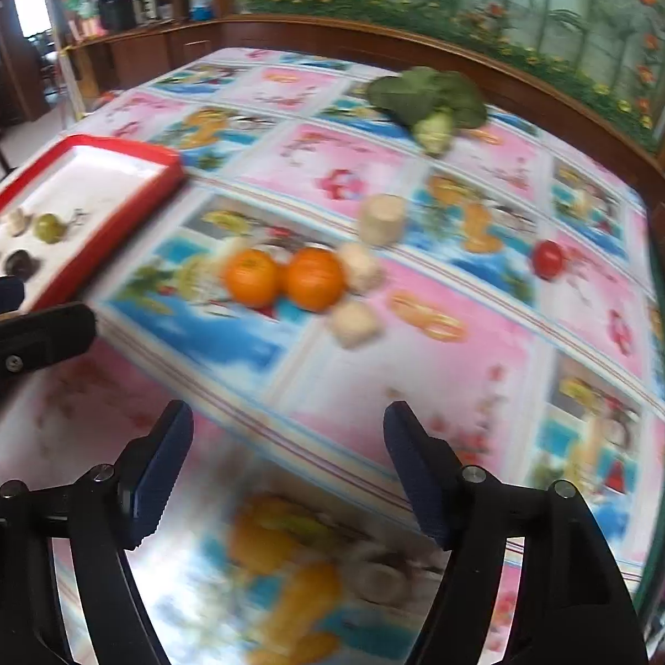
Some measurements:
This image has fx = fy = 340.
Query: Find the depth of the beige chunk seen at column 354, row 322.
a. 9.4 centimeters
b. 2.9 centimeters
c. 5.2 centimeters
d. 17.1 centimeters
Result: d
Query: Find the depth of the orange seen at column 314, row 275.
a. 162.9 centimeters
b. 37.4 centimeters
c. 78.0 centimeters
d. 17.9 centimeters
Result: d
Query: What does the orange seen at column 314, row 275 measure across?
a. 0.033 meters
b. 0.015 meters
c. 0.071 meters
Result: a
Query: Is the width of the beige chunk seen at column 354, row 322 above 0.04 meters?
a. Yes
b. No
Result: b
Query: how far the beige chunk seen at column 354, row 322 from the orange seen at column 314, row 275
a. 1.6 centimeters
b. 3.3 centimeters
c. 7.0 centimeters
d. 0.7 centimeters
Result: b
